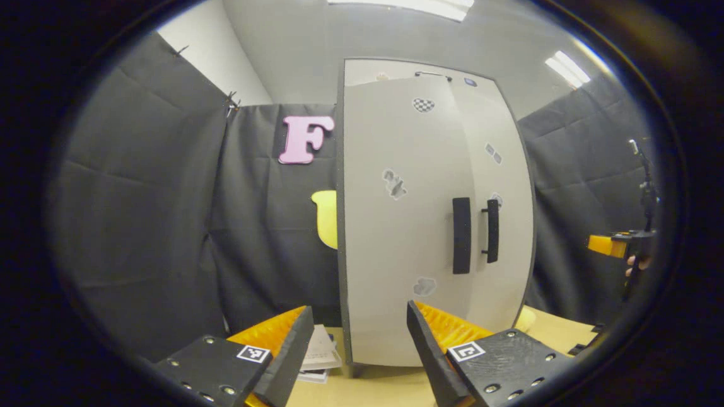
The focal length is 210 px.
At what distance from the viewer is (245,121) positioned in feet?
3.09

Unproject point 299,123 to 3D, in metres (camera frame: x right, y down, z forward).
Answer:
(-0.354, -0.531, 1.044)

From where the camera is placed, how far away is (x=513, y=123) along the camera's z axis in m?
0.45

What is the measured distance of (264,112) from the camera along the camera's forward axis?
3.273 ft

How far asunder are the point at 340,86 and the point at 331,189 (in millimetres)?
638

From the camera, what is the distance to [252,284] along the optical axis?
75.2cm

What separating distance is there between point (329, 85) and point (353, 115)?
2401 millimetres

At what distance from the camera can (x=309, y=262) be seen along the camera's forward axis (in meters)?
0.88

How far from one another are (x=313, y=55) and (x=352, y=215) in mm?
2341

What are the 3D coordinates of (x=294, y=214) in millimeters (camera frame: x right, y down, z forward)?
(-324, 60, 925)

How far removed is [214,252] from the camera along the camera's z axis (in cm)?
69.9

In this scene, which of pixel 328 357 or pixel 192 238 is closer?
pixel 328 357

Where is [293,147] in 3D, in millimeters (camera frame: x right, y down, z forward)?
(-367, -344, 1007)

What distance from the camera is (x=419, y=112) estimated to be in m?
0.41

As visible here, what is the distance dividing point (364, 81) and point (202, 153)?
0.81m

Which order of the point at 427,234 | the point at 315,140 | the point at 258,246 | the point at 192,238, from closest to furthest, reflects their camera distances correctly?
the point at 427,234, the point at 192,238, the point at 258,246, the point at 315,140

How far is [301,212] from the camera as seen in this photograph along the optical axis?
94.1cm

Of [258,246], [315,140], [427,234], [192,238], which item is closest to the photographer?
[427,234]

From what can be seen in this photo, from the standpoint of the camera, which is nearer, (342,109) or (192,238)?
(342,109)

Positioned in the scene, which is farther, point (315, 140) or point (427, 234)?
point (315, 140)

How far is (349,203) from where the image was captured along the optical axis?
400 millimetres

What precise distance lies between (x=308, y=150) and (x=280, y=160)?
16.4 centimetres

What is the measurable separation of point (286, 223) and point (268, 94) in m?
2.49
